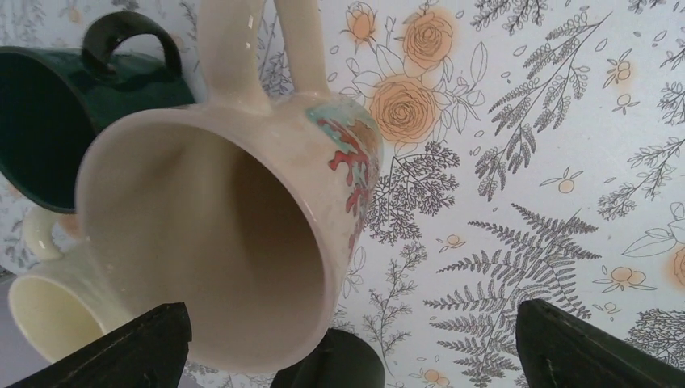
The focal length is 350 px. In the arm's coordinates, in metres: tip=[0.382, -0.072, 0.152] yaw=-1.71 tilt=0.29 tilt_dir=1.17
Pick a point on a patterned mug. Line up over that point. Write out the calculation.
Patterned mug: pixel (243, 227)
Where the gripper would land: (413, 169)
Error right in the picture ≈ -0.074 m
Error up in the picture ≈ -0.010 m
Picture right, in the arm's axes = (cos(yaw), sin(yaw)) = (cos(-1.71), sin(-1.71)) = (-0.139, -0.990)
Picture up, in the arm's axes = (-sin(yaw), cos(yaw)) = (0.990, -0.139)
Move = error right * picture right + error up * picture up = -0.074 * (-0.139, -0.990) + (-0.010) * (0.990, -0.139) = (0.000, 0.075) m
Target = tip + move = (0.382, -0.072) + (0.000, 0.075) = (0.382, 0.003) m
Distance to move = sqrt(0.000^2 + 0.075^2) = 0.075 m
Lined up before the move (within 0.02 m)? 0.075 >= 0.02, so no
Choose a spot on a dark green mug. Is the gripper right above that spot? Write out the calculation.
Dark green mug: pixel (49, 122)
Where the gripper would land: (413, 169)
Error right in the picture ≈ -0.217 m
Error up in the picture ≈ 0.036 m
Picture right, in the arm's axes = (cos(yaw), sin(yaw)) = (cos(-1.71), sin(-1.71)) = (-0.139, -0.990)
Picture up, in the arm's axes = (-sin(yaw), cos(yaw)) = (0.990, -0.139)
Move = error right * picture right + error up * picture up = -0.217 * (-0.139, -0.990) + 0.036 * (0.990, -0.139) = (0.066, 0.210) m
Target = tip + move = (0.382, -0.072) + (0.066, 0.210) = (0.448, 0.138) m
Distance to move = sqrt(0.066^2 + 0.210^2) = 0.220 m
Lined up (within 0.02 m)? 0.220 >= 0.02, so no
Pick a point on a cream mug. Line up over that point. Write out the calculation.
Cream mug: pixel (49, 316)
Where the gripper would land: (413, 169)
Error right in the picture ≈ -0.261 m
Error up in the picture ≈ -0.110 m
Picture right, in the arm's axes = (cos(yaw), sin(yaw)) = (cos(-1.71), sin(-1.71)) = (-0.139, -0.990)
Picture up, in the arm's axes = (-sin(yaw), cos(yaw)) = (0.990, -0.139)
Move = error right * picture right + error up * picture up = -0.261 * (-0.139, -0.990) + (-0.110) * (0.990, -0.139) = (-0.073, 0.274) m
Target = tip + move = (0.382, -0.072) + (-0.073, 0.274) = (0.309, 0.202) m
Distance to move = sqrt((-0.073)^2 + 0.274^2) = 0.284 m
Lined up before the move (within 0.02 m)? 0.284 >= 0.02, so no
